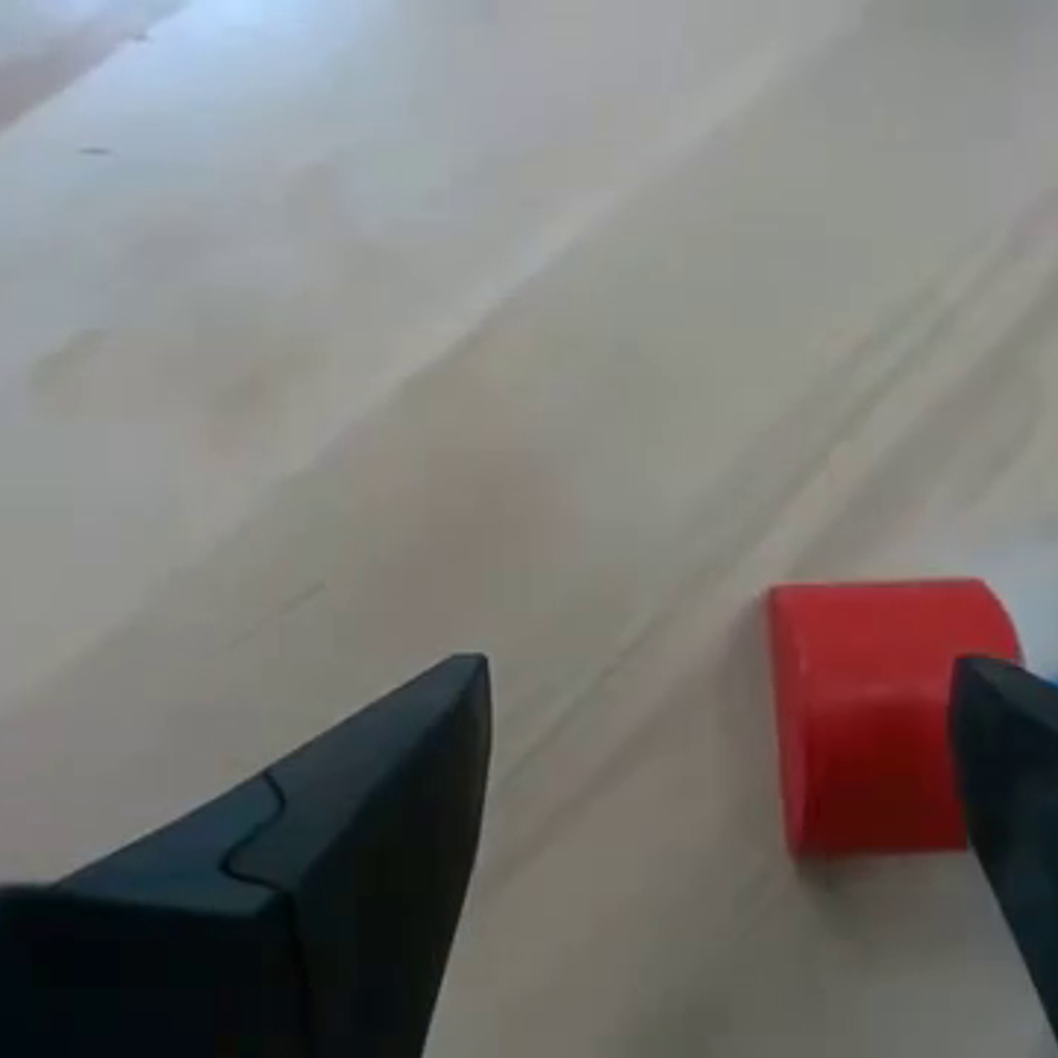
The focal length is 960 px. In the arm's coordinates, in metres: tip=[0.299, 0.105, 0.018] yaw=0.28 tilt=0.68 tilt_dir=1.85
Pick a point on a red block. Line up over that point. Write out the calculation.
Red block: pixel (886, 709)
Where the gripper would land: (714, 739)
Error right in the picture ≈ 0.021 m
Error up in the picture ≈ 0.000 m
Picture right, in the arm's axes = (cos(yaw), sin(yaw)) = (cos(0.28), sin(0.28)) = (0.961, 0.276)
Picture up, in the arm's axes = (-sin(yaw), cos(yaw)) = (-0.276, 0.961)
Move = error right · picture right + error up · picture up = 0.021 · (0.961, 0.276) + 0.000 · (-0.276, 0.961) = (0.020, 0.006) m
New position = tip + move = (0.299, 0.105) + (0.020, 0.006) = (0.319, 0.111) m
Distance to move = √(0.020² + 0.006²) = 0.021 m
Lined up already (within 0.02 m)? 0.021 ≥ 0.02, so no
